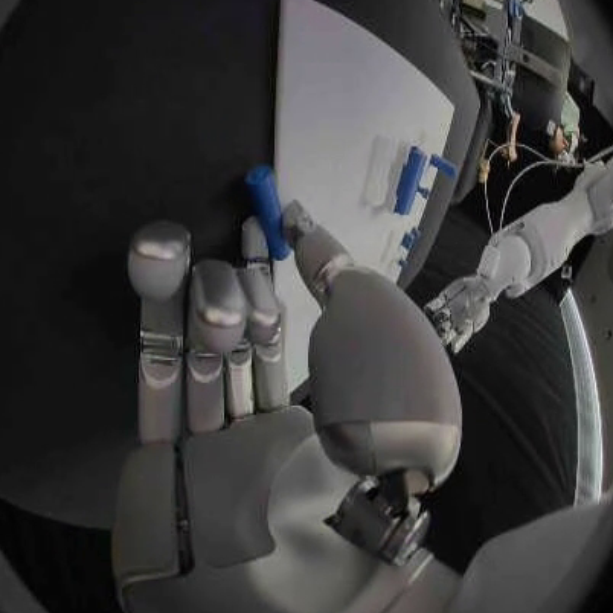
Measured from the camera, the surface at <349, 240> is 215 millimeters away.
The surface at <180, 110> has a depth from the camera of 61 millimeters.
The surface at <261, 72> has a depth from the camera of 73 millimeters.
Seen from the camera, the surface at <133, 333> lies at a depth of 99 millimeters.
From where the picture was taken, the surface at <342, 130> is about 126 millimeters away.
